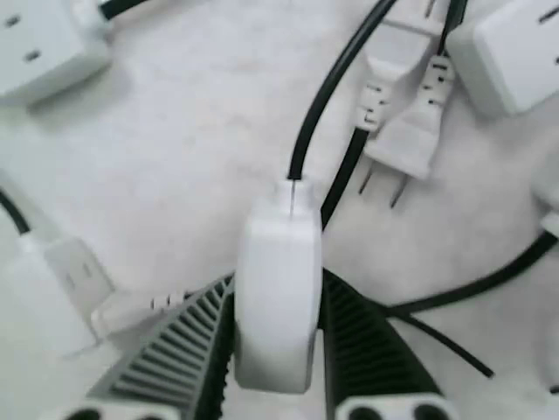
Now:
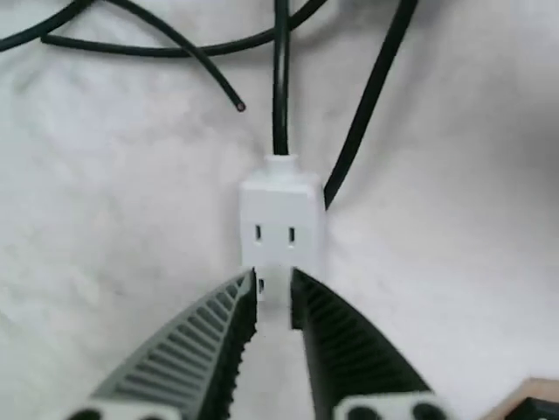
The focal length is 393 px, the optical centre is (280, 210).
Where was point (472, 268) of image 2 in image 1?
out of view
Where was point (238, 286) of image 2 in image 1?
on the gripper
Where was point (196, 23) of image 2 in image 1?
[390, 285]
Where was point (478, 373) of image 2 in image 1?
out of view
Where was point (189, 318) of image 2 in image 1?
on the gripper
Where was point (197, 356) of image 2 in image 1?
on the gripper
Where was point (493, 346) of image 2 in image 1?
out of view
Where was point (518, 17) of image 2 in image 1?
out of view
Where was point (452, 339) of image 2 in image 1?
out of view
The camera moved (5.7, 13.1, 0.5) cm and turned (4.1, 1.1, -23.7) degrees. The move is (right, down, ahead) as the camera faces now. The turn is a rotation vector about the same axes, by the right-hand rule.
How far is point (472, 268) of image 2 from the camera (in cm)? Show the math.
Same point in image 1: out of view, so can't triangulate
Depth by eye ≈ 14.7 cm
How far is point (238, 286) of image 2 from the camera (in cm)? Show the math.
Same point in image 1: it moves with the camera, so can't triangulate
Depth by eye ≈ 11.7 cm
